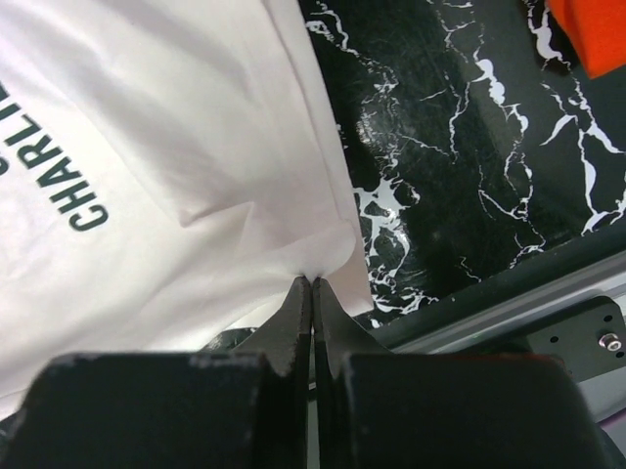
Along the camera's viewing axis, point (217, 255) is 222 mm out.
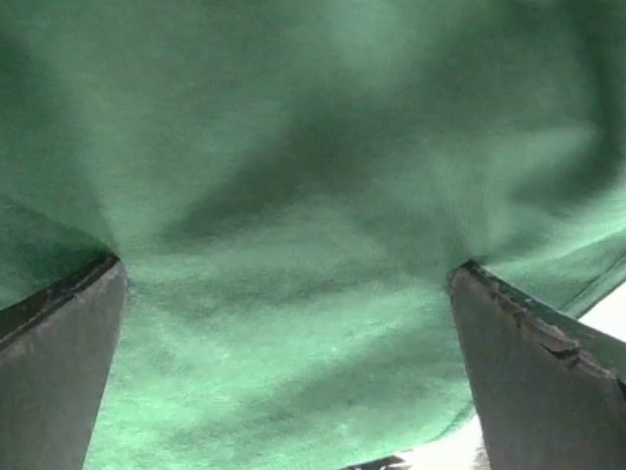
Along the camera's viewing axis, point (17, 373) is 94 mm out.
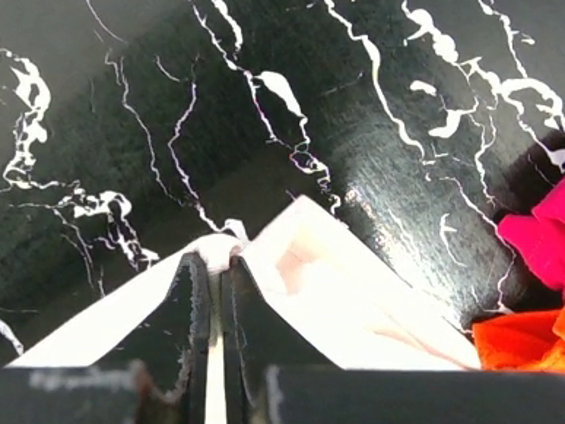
Along the camera's viewing axis, point (332, 208) is 279 mm out.
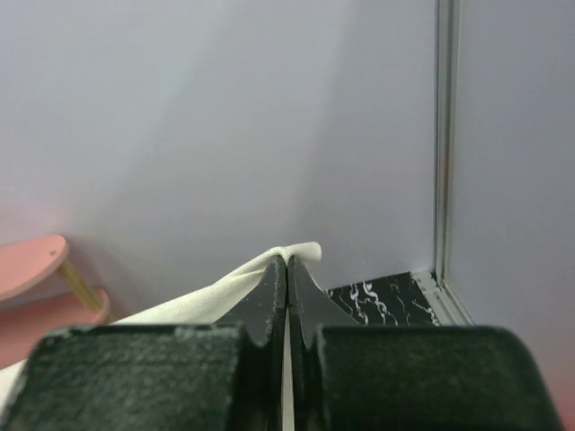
Along the camera's viewing axis, point (98, 342) is 34 mm out.
